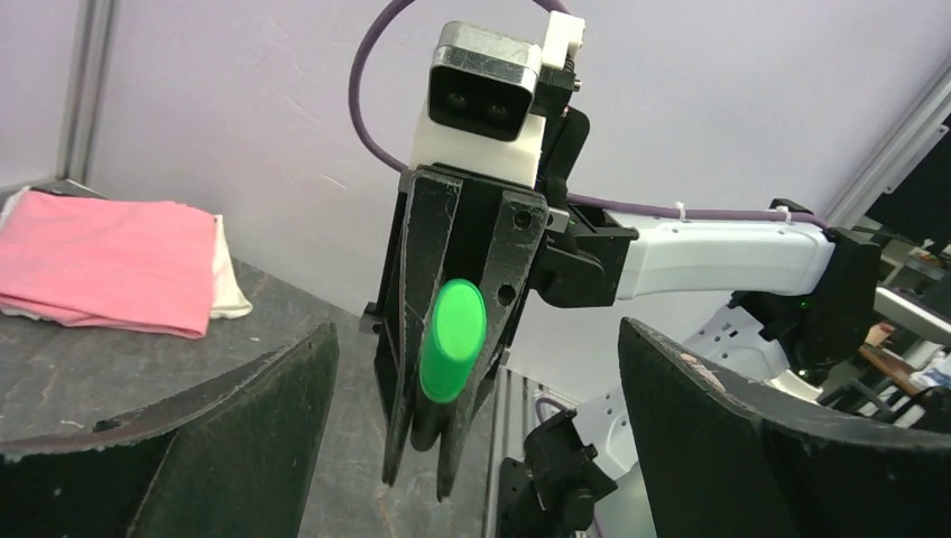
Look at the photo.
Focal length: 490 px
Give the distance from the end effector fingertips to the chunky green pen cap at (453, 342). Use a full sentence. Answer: From the end effector fingertips to the chunky green pen cap at (453, 342) it is 10 mm.
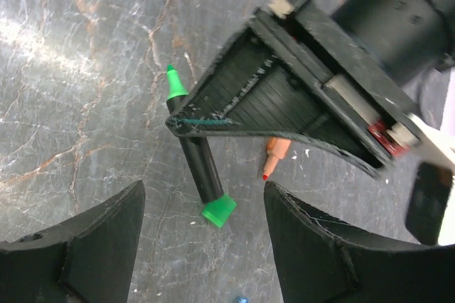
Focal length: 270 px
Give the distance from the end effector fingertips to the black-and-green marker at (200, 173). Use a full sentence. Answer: From the end effector fingertips to the black-and-green marker at (200, 173) it is 29 mm.
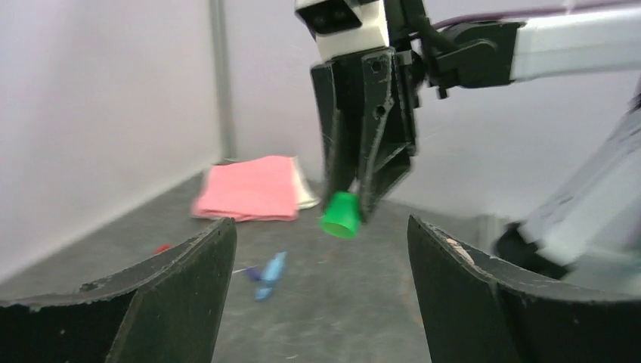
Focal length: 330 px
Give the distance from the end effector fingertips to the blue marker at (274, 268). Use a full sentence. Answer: From the end effector fingertips to the blue marker at (274, 268) it is 432 mm.
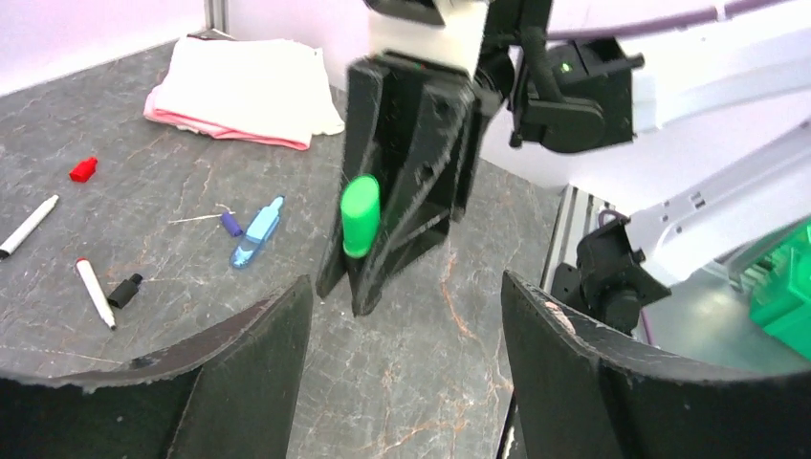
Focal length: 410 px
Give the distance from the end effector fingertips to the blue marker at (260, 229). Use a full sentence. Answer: From the end effector fingertips to the blue marker at (260, 229) it is 354 mm.
